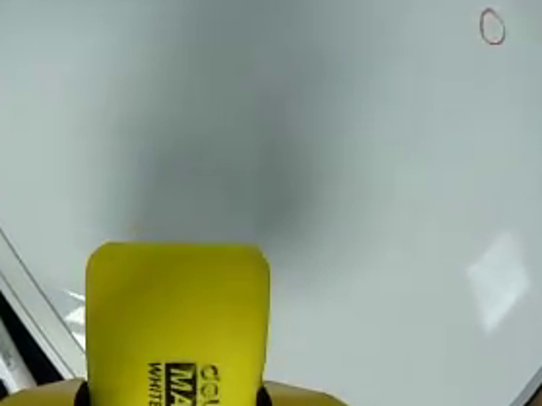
**Depth of point 228,305 from the viewer in millimetres? Return JSON.**
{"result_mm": 98}

**Tell me the distance from the camera to point 236,274. (in millimetres) Return JSON.**
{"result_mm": 100}

**From where this photo was taken, how far away is point 2,41 in millimetres? Return JSON.**
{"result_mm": 165}

**Work out how far point 401,350 is from the camera's viewpoint. (in millimetres) Return JSON.**
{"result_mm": 226}

**Which is closer to where the photo was taken from, point 511,138 or point 368,321? Return JSON.**
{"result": "point 368,321"}

